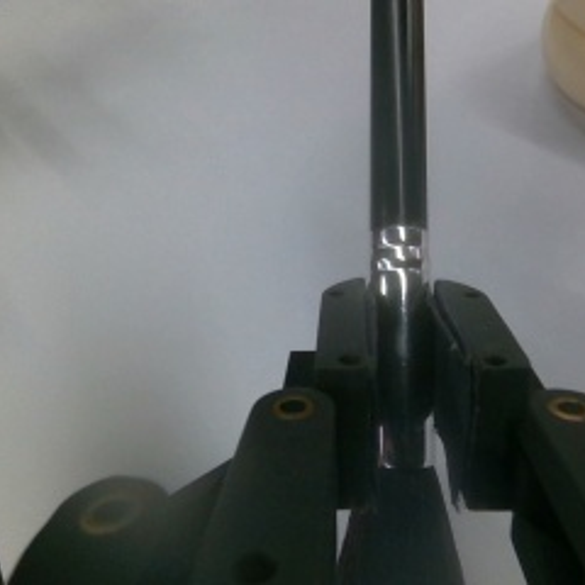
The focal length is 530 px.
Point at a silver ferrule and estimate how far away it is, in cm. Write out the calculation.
Location: (400, 310)
Endpoints: (397, 225), (408, 466)
Size in pixels = √((408 − 397)² + (466 − 225)²) = 241 px
Physical size ≈ 4.1 cm
Distance = focal length × physical size / size in pixels = 530 × 4.1 / 241 = 9.0 cm
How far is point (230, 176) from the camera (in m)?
0.253
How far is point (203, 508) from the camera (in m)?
0.061
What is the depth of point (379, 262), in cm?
9.5
